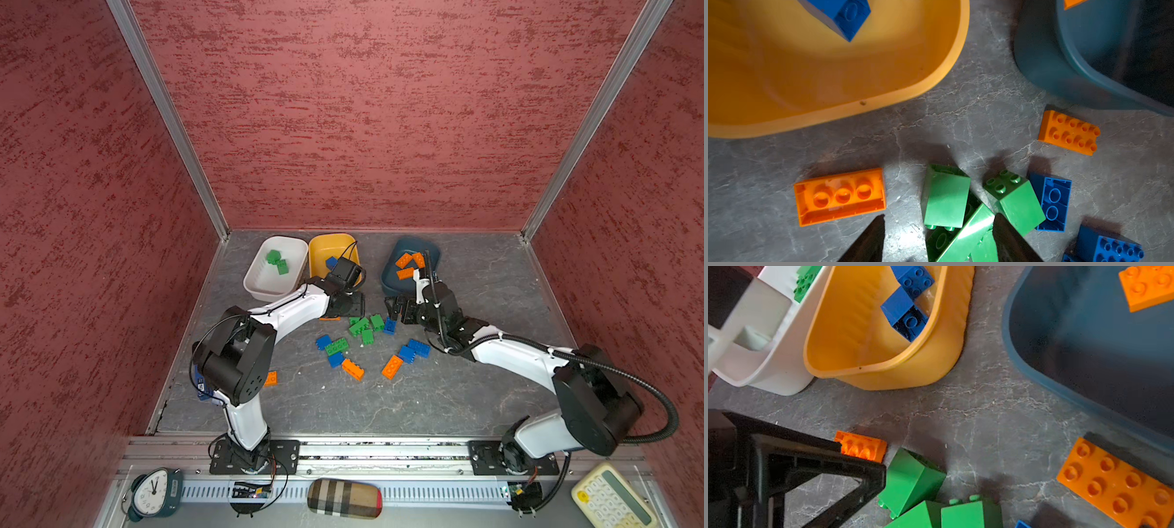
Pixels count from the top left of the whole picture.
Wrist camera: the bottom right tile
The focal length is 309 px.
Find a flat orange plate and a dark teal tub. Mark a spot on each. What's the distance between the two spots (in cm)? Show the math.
Flat orange plate: pixel (1117, 484), depth ≈ 18.7 cm
Dark teal tub: pixel (1064, 352), depth ≈ 24.6 cm
Offset in the image plane ≈ 8.0 cm
Depth offset = 24.6 - 18.7 = 5.9 cm
Total distance = √(offset in the image plane² + depth offset²) = √(8.0² + 5.9²) = 9.9 cm
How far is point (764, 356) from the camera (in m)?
0.463
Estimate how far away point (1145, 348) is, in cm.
21.9
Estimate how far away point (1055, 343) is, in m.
0.249
